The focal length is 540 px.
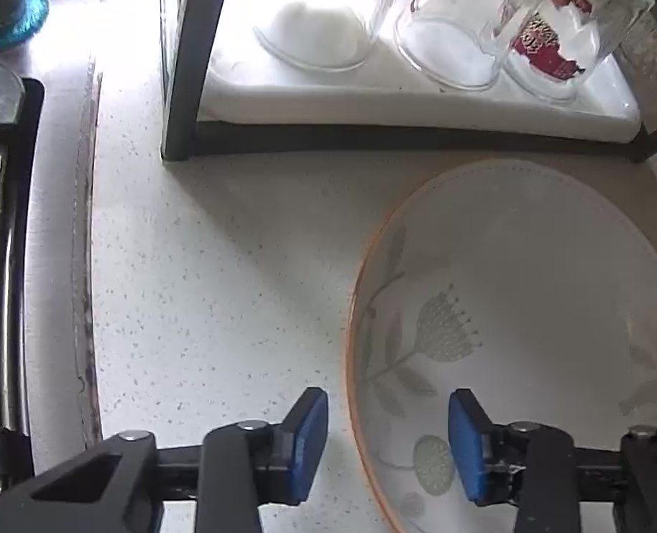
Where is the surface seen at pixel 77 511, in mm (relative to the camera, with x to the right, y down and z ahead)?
(-38, 35, 67)

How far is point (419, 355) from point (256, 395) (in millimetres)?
62

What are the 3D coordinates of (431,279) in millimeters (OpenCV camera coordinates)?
(40, 5, 208)

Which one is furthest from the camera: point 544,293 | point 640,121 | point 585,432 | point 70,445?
point 640,121

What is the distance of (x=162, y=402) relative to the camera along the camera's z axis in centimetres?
17.0

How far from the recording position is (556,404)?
215mm

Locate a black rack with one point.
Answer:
[181,6]

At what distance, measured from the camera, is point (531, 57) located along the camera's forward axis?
27.3 cm

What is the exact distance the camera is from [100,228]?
0.605 feet

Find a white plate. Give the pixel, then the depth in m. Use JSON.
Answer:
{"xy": [535, 314], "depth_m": 0.231}

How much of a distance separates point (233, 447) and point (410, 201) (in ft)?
0.389

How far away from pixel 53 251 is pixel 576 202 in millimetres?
215

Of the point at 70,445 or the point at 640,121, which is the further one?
the point at 640,121

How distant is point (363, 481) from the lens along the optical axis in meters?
0.182

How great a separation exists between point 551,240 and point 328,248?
0.101 metres

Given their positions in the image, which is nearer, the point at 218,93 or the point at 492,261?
the point at 218,93

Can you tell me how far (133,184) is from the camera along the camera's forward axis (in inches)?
7.66

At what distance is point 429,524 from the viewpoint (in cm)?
17.0

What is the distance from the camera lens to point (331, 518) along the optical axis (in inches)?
6.81
